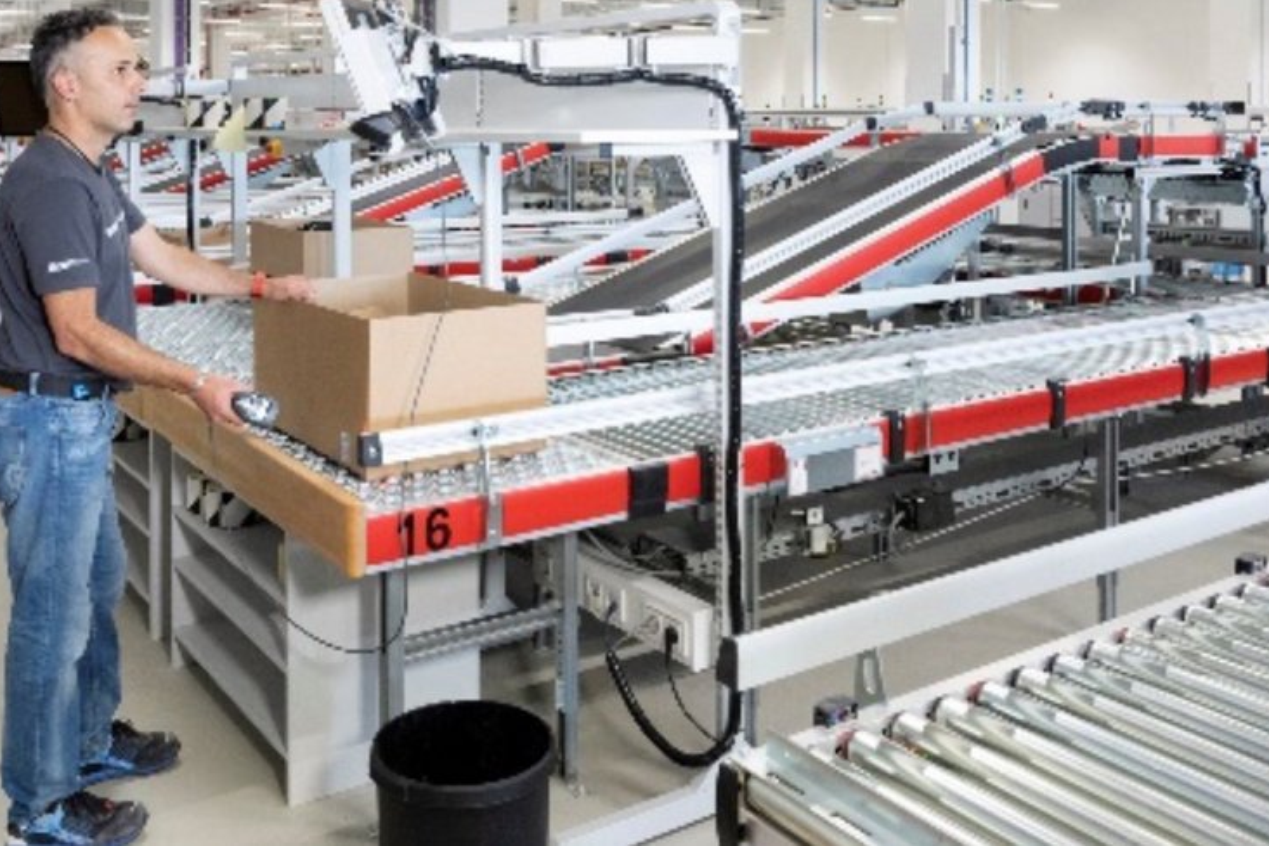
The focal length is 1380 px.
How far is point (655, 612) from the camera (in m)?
2.732
